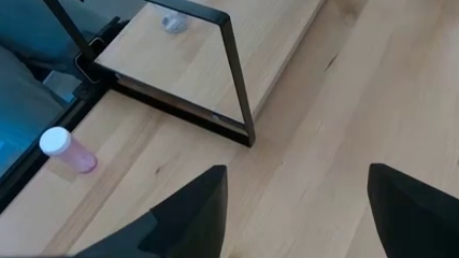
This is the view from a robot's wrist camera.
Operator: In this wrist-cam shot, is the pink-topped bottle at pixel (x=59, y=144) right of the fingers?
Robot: no
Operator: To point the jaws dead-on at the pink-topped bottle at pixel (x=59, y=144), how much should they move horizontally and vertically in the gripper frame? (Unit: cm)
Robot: The sideways and vertical offset from the gripper's axis to the pink-topped bottle at pixel (x=59, y=144) is 21.3 centimeters to the left and 7.8 centimeters down.
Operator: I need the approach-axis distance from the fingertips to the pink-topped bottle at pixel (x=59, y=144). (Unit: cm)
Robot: The pink-topped bottle at pixel (x=59, y=144) is 19.8 centimeters ahead.
